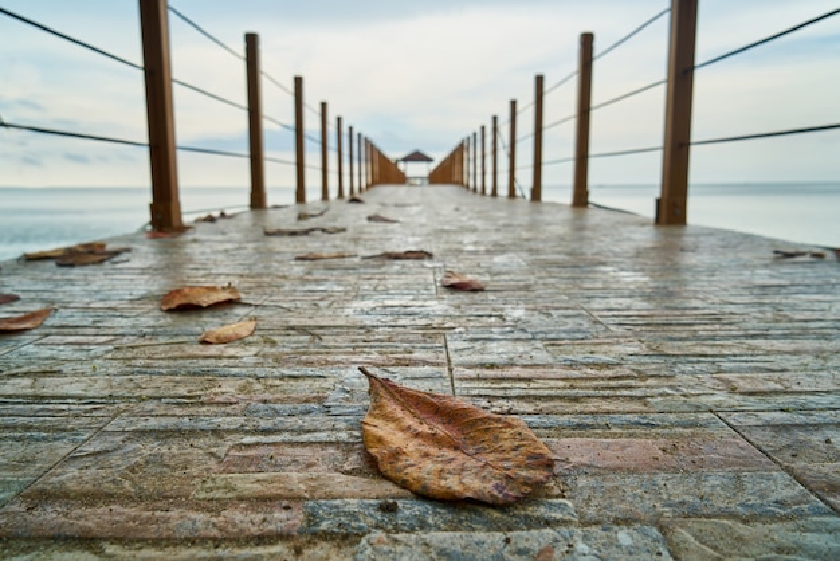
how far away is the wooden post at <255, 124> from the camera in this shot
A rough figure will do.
4.33 m.
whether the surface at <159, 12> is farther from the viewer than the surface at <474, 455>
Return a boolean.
True
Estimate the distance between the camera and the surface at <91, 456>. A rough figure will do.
0.65 m.
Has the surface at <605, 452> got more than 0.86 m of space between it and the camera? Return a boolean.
False
